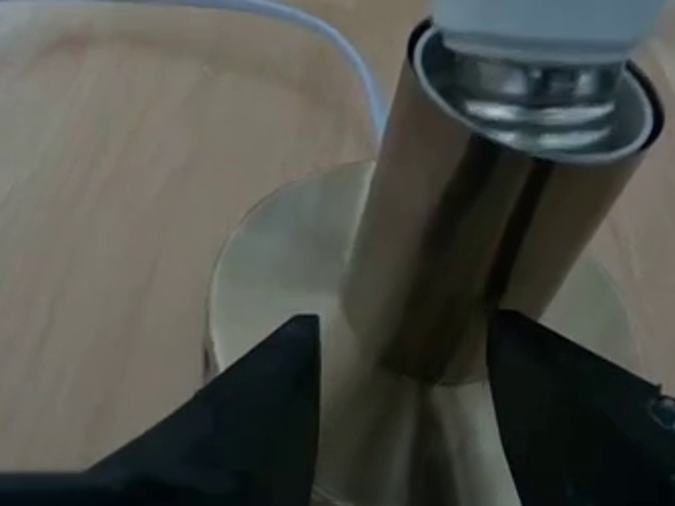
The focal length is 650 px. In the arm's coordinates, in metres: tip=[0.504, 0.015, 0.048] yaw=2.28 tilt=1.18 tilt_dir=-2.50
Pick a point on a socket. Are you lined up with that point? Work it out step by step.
Socket: at (489, 292)
Going straight down, the gripper lands at: (402, 340)
Gap right in the picture ≈ 0.011 m
Gap up in the picture ≈ 0.002 m
Picture right, in the arm's axes = (cos(yaw), sin(yaw)) = (cos(2.28), sin(2.28)) = (-0.651, 0.759)
Picture up, in the arm's axes = (-sin(yaw), cos(yaw)) = (-0.759, -0.651)
Move = gap right * picture right + gap up * picture up = 0.011 * (-0.651, 0.759) + 0.002 * (-0.759, -0.651) = (-0.009, 0.007) m
Goal = tip + move = (0.504, 0.015) + (-0.009, 0.007) = (0.495, 0.022) m
Length of the move = sqrt((-0.009)^2 + 0.007^2) = 0.011 m
Lined up (within 0.02 m)? 0.011 < 0.02, so yes
